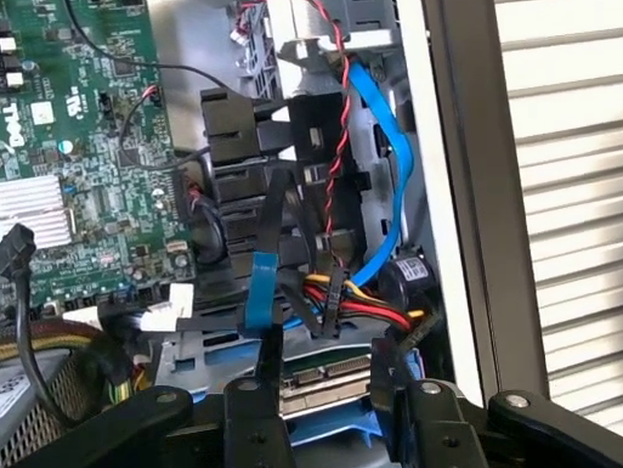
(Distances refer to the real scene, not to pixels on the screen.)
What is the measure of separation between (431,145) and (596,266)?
32.1cm

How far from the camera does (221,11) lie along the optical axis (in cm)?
32.5

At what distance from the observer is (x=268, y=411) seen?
0.095 meters

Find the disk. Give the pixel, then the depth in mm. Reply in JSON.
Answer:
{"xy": [324, 388], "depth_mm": 210}

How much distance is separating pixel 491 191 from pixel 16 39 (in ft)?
0.958

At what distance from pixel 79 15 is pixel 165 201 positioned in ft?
0.428

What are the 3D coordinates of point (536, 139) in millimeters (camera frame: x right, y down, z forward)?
(190, -80, 407)

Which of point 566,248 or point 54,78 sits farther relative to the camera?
point 566,248

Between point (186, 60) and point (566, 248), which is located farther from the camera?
point (566, 248)

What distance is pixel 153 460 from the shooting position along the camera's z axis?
0.307ft

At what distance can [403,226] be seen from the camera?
0.249 m

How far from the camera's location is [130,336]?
0.267 metres

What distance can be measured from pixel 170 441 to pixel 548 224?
399 mm

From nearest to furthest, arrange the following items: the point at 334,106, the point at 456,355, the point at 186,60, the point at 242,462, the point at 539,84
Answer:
the point at 242,462 → the point at 456,355 → the point at 334,106 → the point at 186,60 → the point at 539,84

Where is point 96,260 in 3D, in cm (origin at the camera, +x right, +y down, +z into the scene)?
(-14.1, 1.8, 30.7)

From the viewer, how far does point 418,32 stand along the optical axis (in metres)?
0.190

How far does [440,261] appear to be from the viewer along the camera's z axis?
0.651 feet

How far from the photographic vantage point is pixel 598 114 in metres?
0.417

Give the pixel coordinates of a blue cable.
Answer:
(397, 185)
